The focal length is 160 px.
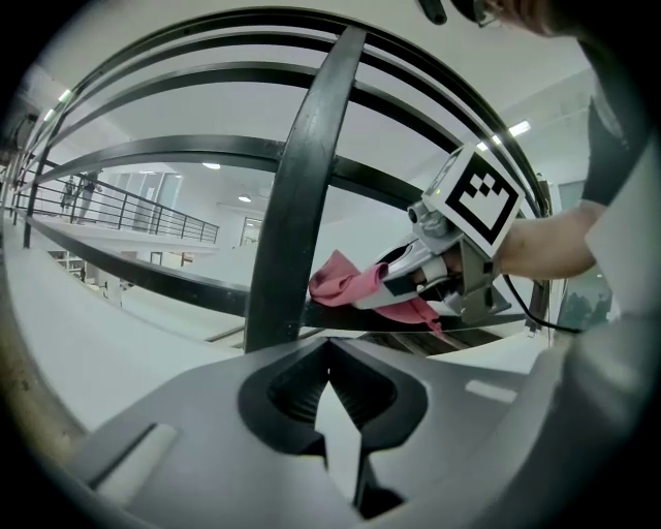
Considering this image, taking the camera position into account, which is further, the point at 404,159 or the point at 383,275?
the point at 404,159

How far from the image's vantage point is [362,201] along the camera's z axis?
396.1 cm

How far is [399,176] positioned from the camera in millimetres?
2320

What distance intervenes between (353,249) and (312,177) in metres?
1.393

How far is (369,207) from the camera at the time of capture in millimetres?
3805

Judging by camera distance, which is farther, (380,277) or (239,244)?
(239,244)

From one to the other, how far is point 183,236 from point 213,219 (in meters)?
1.663

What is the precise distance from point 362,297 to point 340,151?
13.471 ft

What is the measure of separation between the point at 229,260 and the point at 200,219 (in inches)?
187.05

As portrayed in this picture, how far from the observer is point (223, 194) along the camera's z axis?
498.7 centimetres

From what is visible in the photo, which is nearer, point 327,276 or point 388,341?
point 327,276

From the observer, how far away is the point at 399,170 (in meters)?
2.322

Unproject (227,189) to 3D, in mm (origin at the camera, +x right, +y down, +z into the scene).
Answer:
(-3730, -2786, 4922)

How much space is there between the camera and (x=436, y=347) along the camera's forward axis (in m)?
1.034

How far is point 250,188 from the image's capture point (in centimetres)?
500.3

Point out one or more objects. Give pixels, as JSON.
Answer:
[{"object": "handrail", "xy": [156, 278]}]

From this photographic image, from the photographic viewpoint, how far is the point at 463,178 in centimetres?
8.4

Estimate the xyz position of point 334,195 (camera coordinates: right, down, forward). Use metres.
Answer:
(0.220, -2.221, 4.821)
